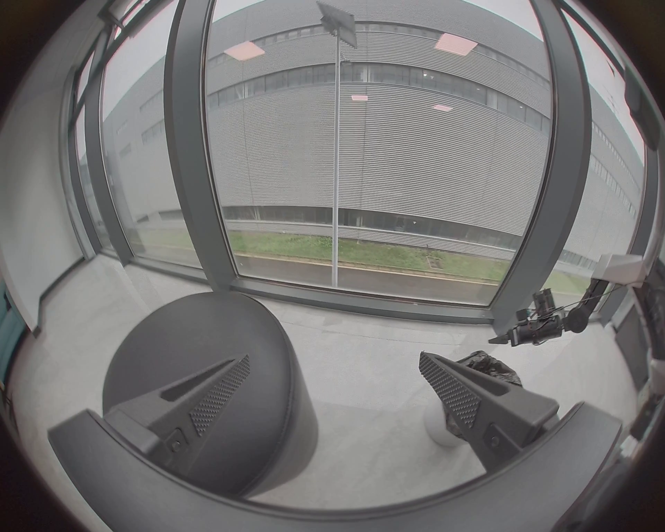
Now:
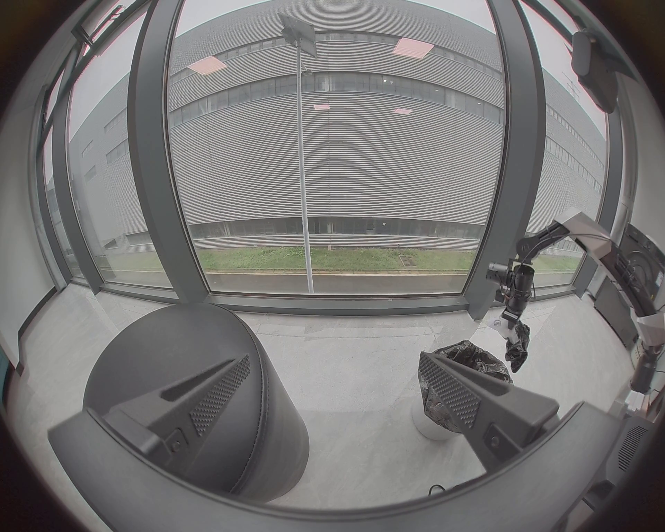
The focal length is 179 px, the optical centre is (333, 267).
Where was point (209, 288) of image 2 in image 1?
[237, 272]
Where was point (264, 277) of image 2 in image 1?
[289, 266]
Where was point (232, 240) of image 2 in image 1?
[262, 224]
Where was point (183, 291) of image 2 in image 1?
[212, 273]
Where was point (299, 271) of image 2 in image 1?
[325, 261]
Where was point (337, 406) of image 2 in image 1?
[347, 402]
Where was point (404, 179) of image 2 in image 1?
[440, 179]
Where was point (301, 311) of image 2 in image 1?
[322, 303]
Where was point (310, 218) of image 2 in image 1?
[340, 210]
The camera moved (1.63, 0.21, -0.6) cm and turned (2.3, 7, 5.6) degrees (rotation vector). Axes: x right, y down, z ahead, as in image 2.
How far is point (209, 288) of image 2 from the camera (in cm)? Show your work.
Match in image 1: (237, 272)
Lens distortion: too large to triangulate
Depth by eye ≈ 86.5 cm
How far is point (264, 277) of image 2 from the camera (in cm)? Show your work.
Match in image 1: (289, 266)
Lens distortion: small
Without the rotation = (289, 266) rotated by (-2.3, -7, -5.6) degrees = (265, 279)
Shift in y = 279 − 277 = 2 px, too small to triangulate
Depth by eye ≈ 82.9 cm
